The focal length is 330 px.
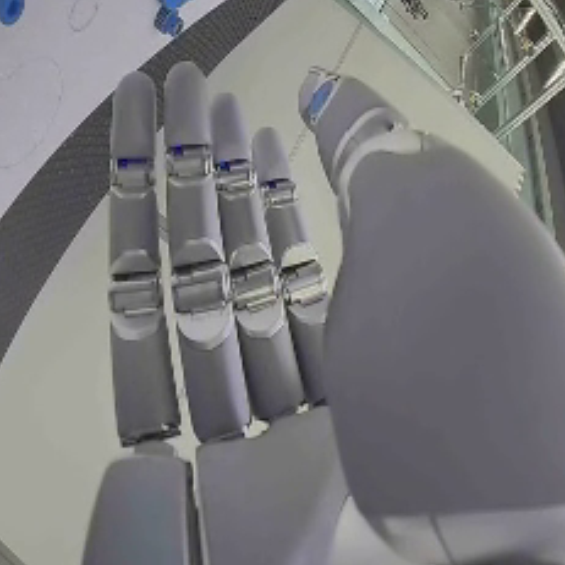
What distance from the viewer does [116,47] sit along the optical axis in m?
0.231

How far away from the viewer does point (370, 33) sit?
3.702 feet

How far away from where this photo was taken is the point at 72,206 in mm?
320

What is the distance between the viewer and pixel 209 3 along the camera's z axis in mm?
332

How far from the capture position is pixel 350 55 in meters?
1.149

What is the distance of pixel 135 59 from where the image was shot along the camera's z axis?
0.894ft

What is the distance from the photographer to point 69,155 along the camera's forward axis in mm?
265

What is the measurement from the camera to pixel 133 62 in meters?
0.273
